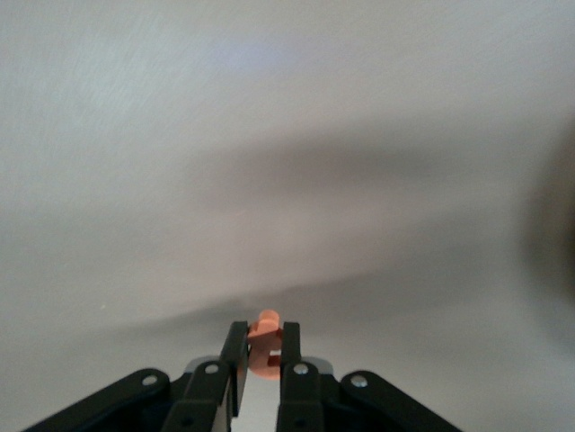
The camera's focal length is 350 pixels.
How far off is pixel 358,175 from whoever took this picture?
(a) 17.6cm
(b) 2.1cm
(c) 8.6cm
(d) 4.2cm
(a)
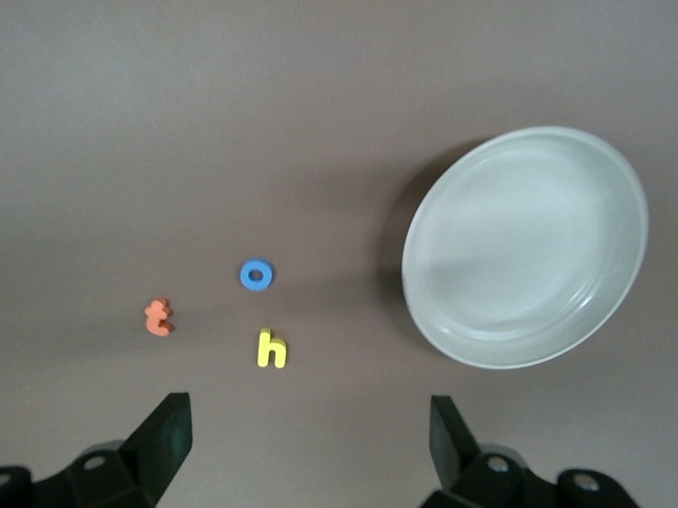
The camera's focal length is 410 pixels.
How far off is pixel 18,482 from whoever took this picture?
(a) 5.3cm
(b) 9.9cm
(b)
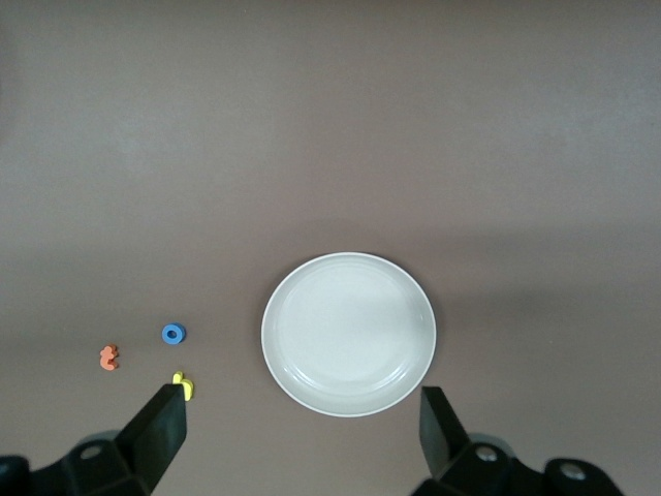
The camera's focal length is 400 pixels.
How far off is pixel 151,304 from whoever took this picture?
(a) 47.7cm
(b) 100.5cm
(a)
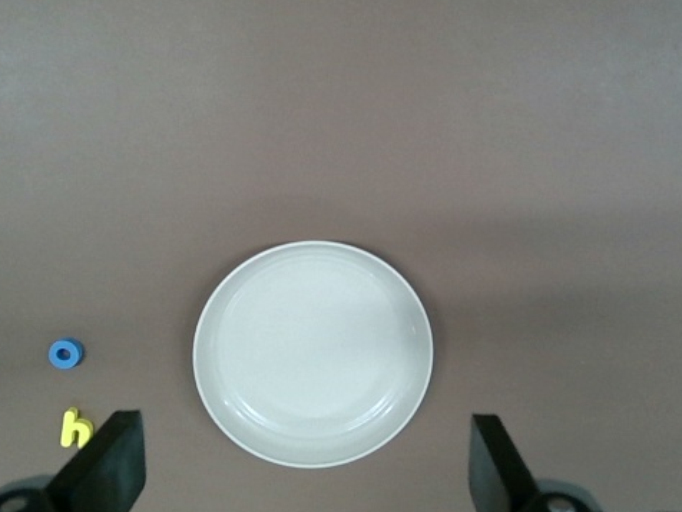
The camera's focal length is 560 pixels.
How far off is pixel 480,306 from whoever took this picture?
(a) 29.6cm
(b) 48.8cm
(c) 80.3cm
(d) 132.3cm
(b)
